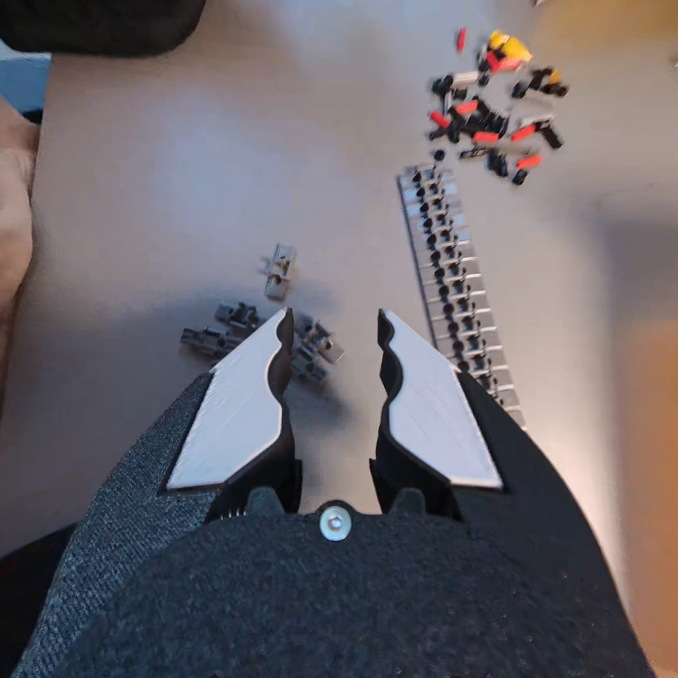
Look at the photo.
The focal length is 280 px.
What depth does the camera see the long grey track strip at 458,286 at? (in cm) 18.3cm
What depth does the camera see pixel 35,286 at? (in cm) 19.7cm
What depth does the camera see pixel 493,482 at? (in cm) 6.2cm
